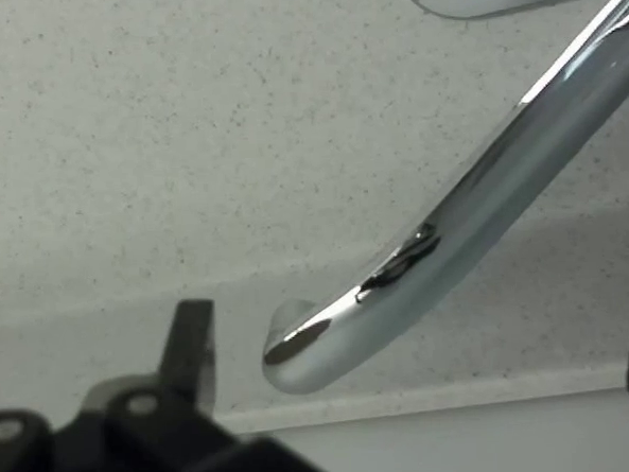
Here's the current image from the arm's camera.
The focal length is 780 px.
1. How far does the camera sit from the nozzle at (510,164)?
24.2 centimeters
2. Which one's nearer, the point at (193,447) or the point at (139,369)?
the point at (193,447)
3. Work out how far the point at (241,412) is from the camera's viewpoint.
33.9 centimeters
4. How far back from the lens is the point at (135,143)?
38.0 centimeters
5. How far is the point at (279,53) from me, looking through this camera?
34.5 centimeters
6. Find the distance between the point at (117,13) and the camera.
34.1 centimeters
